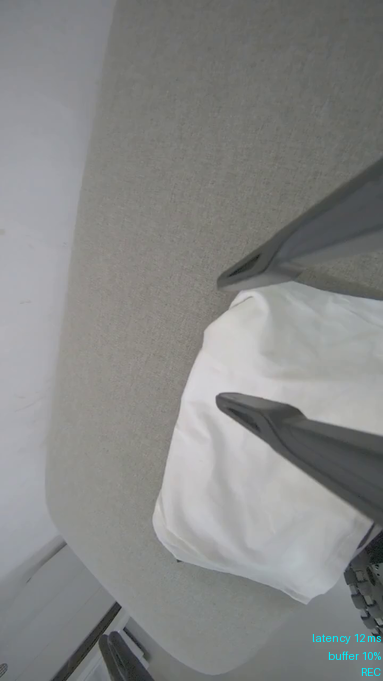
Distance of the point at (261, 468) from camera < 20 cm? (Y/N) N
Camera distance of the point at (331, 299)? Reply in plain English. Roughly 19.7 cm.
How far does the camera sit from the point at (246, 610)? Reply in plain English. 33.3 cm or so.
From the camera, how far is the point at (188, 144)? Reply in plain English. 24.7 cm from the camera.
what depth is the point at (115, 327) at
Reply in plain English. It's roughly 34.4 cm from the lens.
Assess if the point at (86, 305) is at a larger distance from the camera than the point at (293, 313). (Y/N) Y
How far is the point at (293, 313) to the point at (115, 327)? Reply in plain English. approx 22.9 cm
